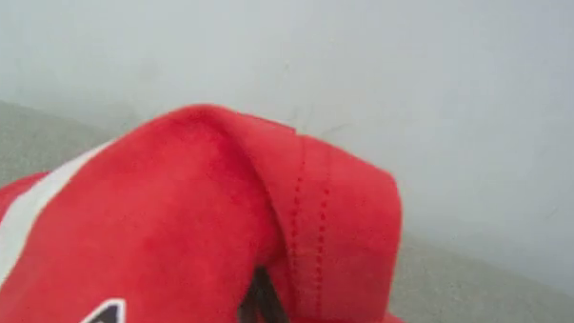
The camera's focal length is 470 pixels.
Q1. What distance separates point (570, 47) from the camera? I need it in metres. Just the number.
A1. 0.369

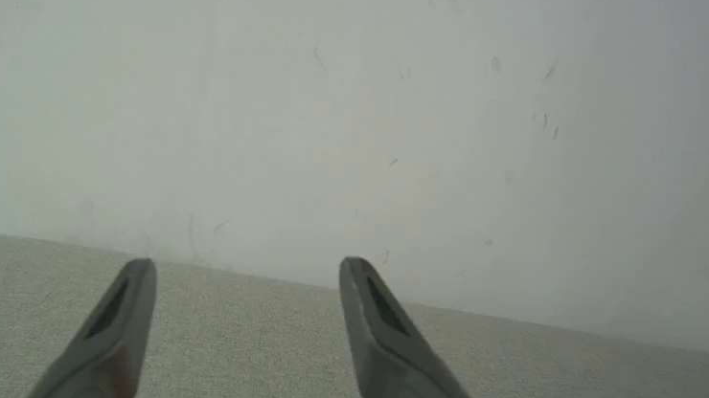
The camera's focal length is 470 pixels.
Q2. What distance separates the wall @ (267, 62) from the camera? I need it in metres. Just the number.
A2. 0.543

